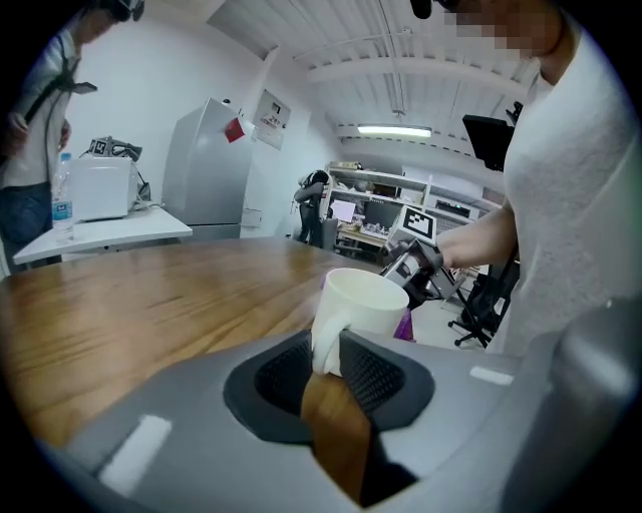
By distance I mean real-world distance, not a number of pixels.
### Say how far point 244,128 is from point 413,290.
1.49 metres

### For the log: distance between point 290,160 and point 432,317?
3.01 metres

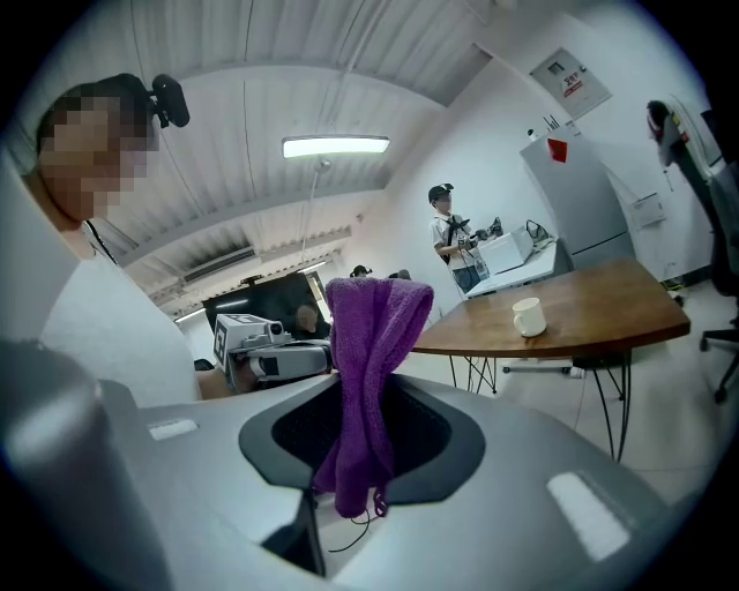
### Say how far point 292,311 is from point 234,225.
1.90 metres

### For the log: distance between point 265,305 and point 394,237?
2.68 metres

